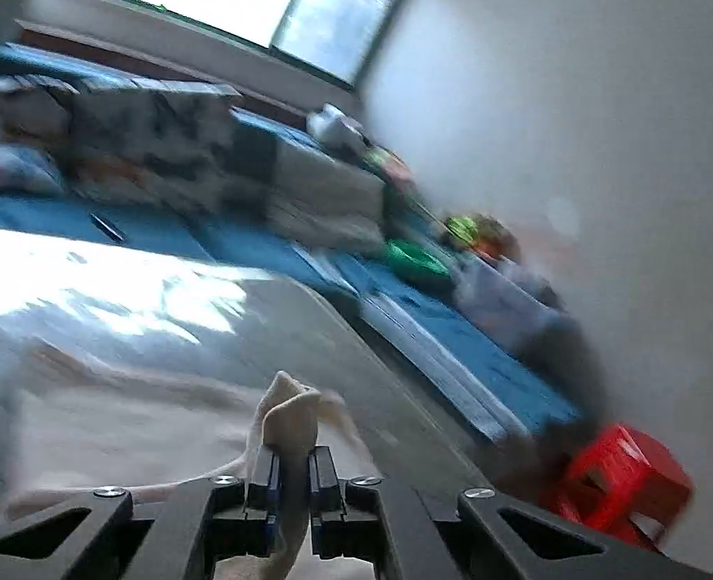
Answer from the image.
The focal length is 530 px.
Point <449, 85> lies at roughly 8.8 ft from the camera.
The camera is separated from point <630, 142> by 6.4 ft.
The real-world distance between point <449, 85> and point <464, 66> is approximately 0.5 ft.
Looking at point <385, 62> and point <544, 116>, the one further back is point <385, 62>.
Out of point <220, 458> and point <273, 168>, closest to the camera is point <220, 458>.
The camera sees point <464, 66> at a depth of 8.6 ft.
Measured in 3D, the distance from point <630, 142> to point <220, 458> is 7.2 ft.
